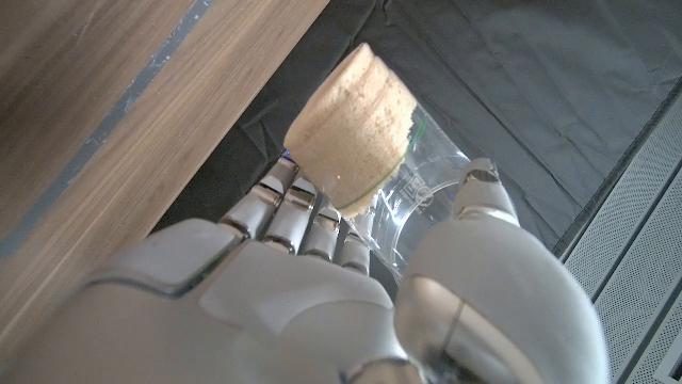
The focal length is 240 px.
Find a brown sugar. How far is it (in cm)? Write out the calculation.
Position in the image: (352, 128)
Opposite edges: (316, 90), (396, 170)
Size in pixels = sqrt((396 - 316)^2 + (170 - 90)^2) = 113 px
Physical size ≈ 4.5 cm
Depth = focal length * physical size / size in pixels = 240 * 4.5 / 113 = 9.6 cm
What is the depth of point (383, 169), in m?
0.101
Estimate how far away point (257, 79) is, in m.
0.439
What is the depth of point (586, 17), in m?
0.613
